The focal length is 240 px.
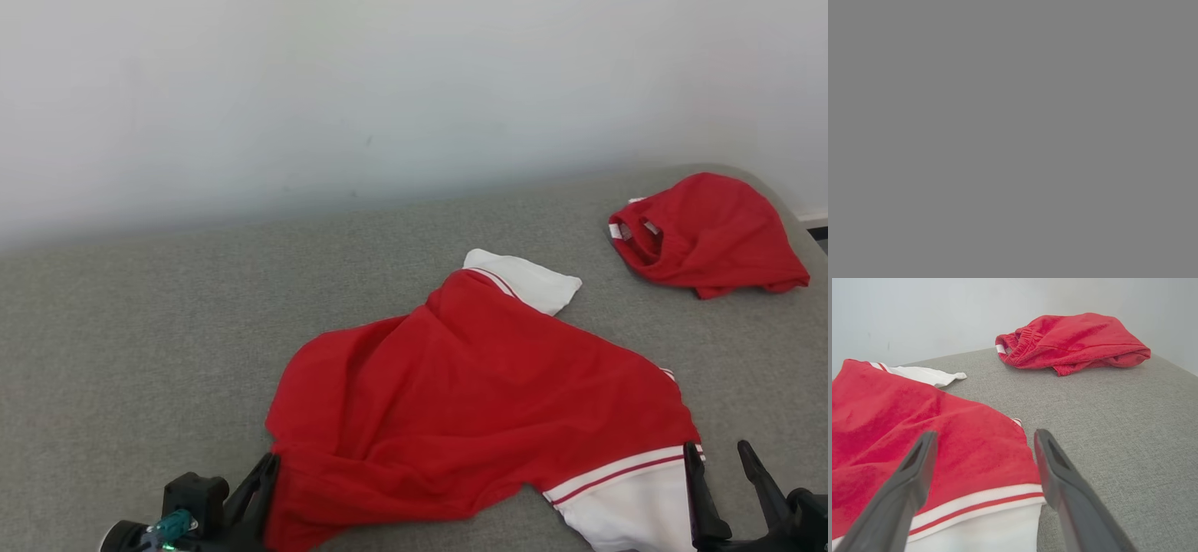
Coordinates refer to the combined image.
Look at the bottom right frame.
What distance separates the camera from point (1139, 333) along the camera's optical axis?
73.5 cm

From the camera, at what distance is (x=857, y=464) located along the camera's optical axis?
0.652ft

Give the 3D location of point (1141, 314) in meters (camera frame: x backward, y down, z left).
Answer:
(-0.708, -0.276, -0.343)

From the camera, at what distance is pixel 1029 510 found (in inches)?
6.93

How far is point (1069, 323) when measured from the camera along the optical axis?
0.40 meters

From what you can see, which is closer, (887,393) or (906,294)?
(887,393)

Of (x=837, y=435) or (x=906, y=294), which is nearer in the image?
(x=837, y=435)

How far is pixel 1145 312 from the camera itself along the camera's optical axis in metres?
0.71

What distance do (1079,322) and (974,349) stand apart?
329 mm

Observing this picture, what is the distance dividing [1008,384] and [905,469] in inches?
9.85

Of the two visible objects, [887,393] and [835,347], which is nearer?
[887,393]

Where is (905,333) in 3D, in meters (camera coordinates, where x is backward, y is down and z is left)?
(-0.591, -0.200, 0.268)

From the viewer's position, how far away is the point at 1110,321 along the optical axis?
0.38 metres

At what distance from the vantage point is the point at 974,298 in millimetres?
591

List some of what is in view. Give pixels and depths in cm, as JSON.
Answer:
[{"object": "sleeve", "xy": [974, 551], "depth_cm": 15.3}]

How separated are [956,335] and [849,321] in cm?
24.9

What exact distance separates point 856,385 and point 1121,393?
11.59 inches

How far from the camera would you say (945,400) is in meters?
0.24
